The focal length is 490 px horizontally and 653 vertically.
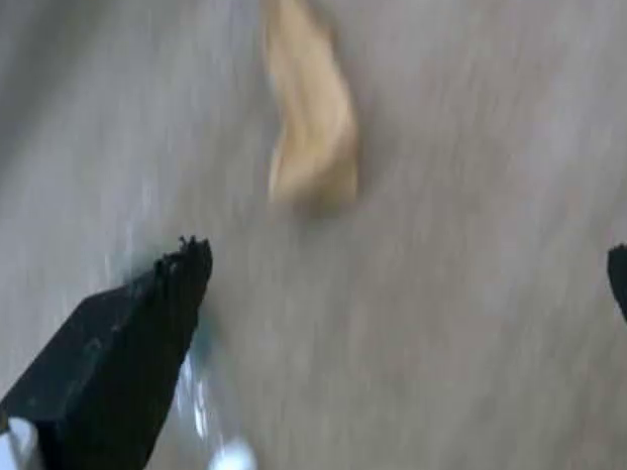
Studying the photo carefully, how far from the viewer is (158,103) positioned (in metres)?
0.550

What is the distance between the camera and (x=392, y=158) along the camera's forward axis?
1.384ft

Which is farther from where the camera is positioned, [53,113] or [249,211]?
[53,113]

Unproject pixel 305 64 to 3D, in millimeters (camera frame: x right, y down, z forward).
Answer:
(-5, -101, 396)

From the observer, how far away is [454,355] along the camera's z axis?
35.0cm

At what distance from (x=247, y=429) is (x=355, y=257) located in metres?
0.134

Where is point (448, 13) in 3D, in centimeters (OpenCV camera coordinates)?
(12.6, -15.4, 44.8)

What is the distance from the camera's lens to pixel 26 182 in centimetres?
58.5

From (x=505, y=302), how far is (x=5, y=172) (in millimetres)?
557

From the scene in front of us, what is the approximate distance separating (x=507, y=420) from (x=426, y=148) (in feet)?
0.591

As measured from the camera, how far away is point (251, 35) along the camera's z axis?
0.531 meters

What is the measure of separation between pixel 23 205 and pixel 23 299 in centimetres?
8.8

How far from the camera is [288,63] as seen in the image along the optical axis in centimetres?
40.6

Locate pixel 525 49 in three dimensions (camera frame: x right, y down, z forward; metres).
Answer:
(0.183, -0.120, 0.408)

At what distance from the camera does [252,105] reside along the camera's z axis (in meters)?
0.499

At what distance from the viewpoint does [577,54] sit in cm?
38.8

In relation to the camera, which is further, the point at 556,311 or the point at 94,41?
the point at 94,41

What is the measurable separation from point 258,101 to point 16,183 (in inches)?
11.67

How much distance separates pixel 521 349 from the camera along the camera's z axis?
33.3 centimetres

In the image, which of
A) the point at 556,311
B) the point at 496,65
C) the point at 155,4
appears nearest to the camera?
the point at 556,311

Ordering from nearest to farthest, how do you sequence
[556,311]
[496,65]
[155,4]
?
[556,311] → [496,65] → [155,4]

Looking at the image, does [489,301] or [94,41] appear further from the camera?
[94,41]

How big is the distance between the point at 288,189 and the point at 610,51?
274mm
